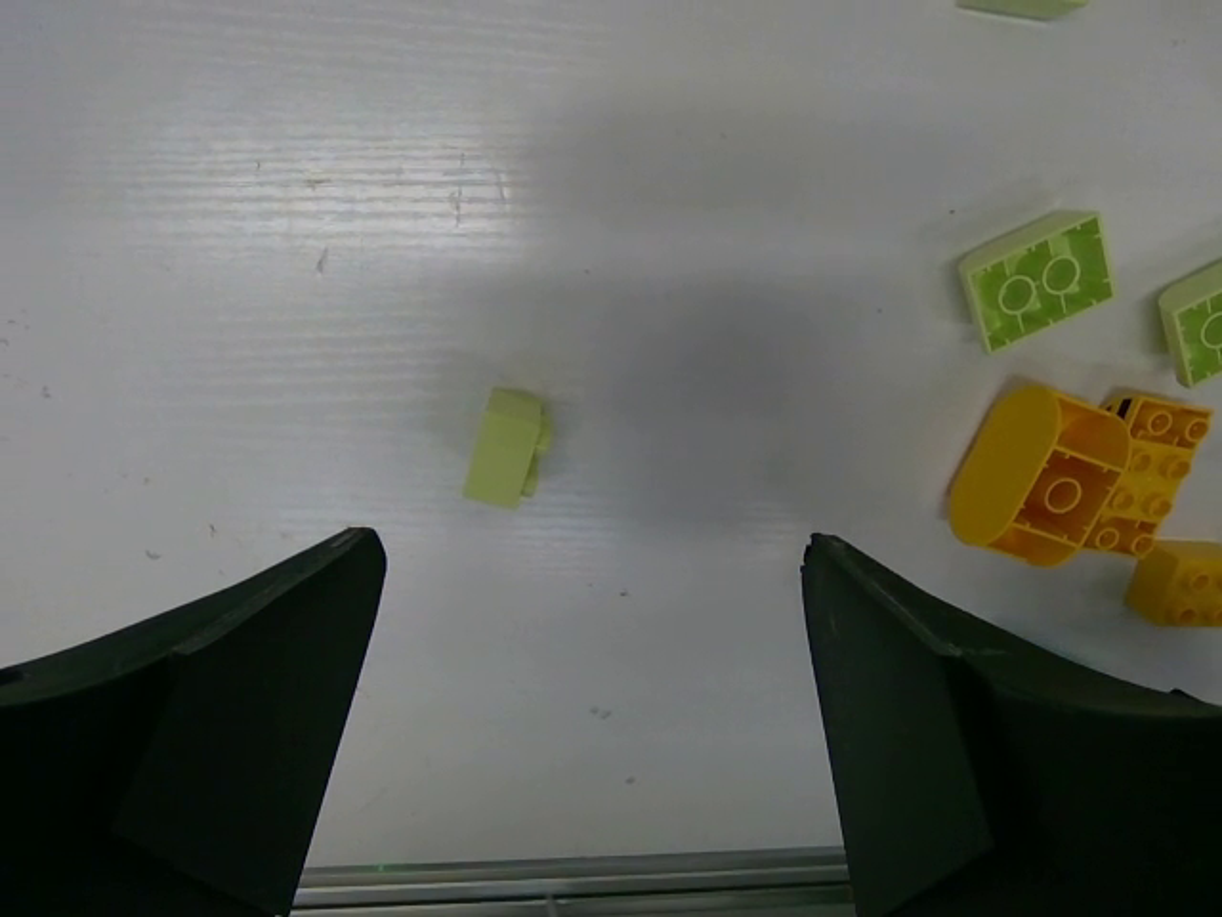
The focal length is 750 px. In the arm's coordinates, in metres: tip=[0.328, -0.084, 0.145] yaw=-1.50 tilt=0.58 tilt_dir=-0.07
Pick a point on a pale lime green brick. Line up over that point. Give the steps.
Pale lime green brick: at (516, 428)
Spot straight below the gripper: (562, 402)
Gap right in the image ≈ -0.016 m
Gap up in the image ≈ -0.003 m
Image right, in the arm's axes = (cos(yaw), sin(yaw)) = (cos(-1.50), sin(-1.50)) = (0.071, -0.997)
Image up, in the arm's axes = (-sin(yaw), cos(yaw)) = (0.997, 0.071)
Move = gap right × image right + gap up × image up = -0.016 × (0.071, -0.997) + (-0.003) × (0.997, 0.071) = (-0.004, 0.016) m
Goal = tip + move = (0.328, -0.084) + (-0.004, 0.016) = (0.324, -0.068) m
Length of the move = √((-0.004)² + 0.016²) = 0.016 m
Already lined up (within 0.02 m)? 0.016 < 0.02, so yes
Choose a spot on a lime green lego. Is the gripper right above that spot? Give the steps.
Lime green lego: at (1045, 272)
Spot straight below the gripper: (562, 402)
Gap right in the image ≈ 0.163 m
Gap up in the image ≈ 0.049 m
Image right, in the arm's axes = (cos(yaw), sin(yaw)) = (cos(-1.50), sin(-1.50)) = (0.071, -0.997)
Image up, in the arm's axes = (-sin(yaw), cos(yaw)) = (0.997, 0.071)
Move = gap right × image right + gap up × image up = 0.163 × (0.071, -0.997) + 0.049 × (0.997, 0.071) = (0.060, -0.159) m
Goal = tip + move = (0.328, -0.084) + (0.060, -0.159) = (0.388, -0.243) m
Length of the move = √(0.060² + (-0.159)²) = 0.170 m
Lined up (within 0.02 m)? 0.170 ≥ 0.02, so no
